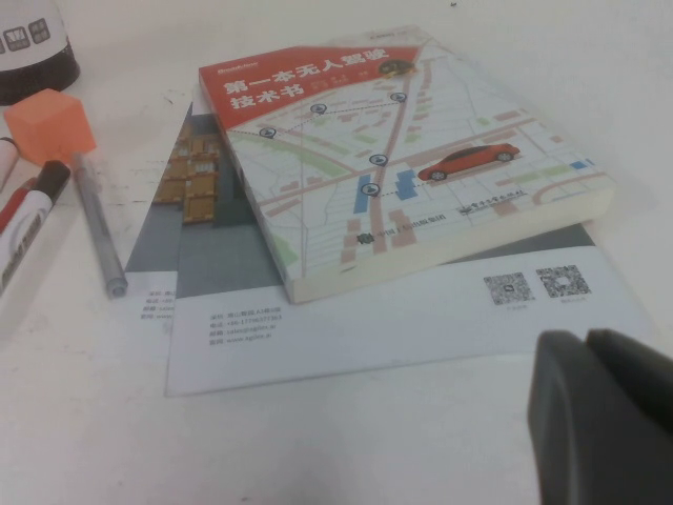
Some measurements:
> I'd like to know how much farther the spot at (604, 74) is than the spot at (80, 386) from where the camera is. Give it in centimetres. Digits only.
18.1
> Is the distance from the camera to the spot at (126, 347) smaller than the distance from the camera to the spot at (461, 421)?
No
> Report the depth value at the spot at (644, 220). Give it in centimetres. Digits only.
33.6
